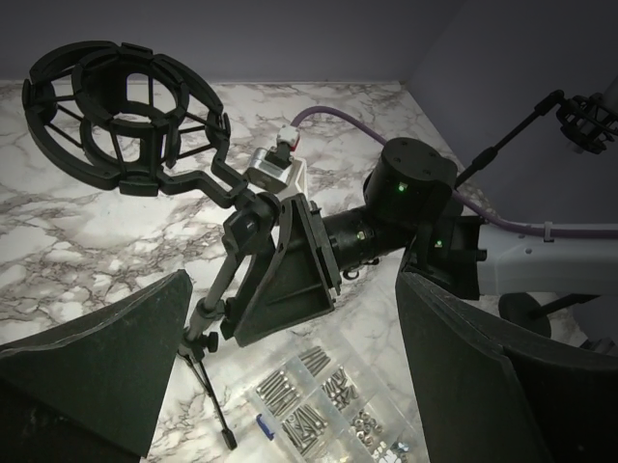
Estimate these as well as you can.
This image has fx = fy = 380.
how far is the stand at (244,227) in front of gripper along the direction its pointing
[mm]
approx. 41 millimetres
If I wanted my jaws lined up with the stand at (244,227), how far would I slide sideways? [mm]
left by 26 millimetres
